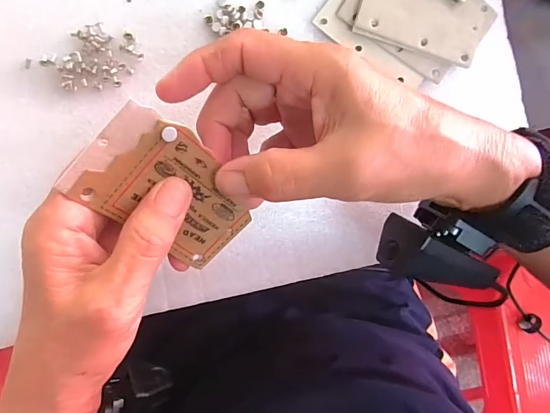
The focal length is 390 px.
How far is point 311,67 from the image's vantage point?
0.17 meters

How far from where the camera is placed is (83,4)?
25.2cm

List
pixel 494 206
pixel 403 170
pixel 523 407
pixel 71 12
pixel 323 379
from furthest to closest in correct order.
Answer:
1. pixel 523 407
2. pixel 323 379
3. pixel 71 12
4. pixel 494 206
5. pixel 403 170

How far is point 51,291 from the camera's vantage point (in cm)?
16.2

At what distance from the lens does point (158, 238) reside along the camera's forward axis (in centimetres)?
17.0

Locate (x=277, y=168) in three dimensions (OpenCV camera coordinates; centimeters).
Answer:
(0.1, -1.6, 16.7)

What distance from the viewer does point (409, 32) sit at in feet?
0.87

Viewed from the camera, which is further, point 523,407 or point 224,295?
point 523,407

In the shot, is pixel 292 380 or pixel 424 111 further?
pixel 292 380

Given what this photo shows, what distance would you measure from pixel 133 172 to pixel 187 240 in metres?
0.05

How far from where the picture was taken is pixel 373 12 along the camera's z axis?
262 mm

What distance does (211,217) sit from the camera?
0.656ft

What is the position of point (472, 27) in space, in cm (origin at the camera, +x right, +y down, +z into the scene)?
(13.6, -12.4, 27.3)

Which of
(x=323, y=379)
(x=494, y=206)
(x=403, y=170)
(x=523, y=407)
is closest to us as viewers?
(x=403, y=170)

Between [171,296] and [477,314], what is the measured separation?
549mm

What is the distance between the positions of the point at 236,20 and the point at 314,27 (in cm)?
5.4

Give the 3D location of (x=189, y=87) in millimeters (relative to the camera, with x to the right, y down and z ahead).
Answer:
(-40, -55, 177)

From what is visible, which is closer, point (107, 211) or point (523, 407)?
point (107, 211)

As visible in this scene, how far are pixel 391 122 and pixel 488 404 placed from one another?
2.113ft

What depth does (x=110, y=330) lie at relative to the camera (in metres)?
0.16

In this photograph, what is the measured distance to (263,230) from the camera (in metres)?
0.26

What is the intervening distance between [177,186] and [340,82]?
8.6 centimetres

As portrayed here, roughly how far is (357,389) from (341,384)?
12 millimetres
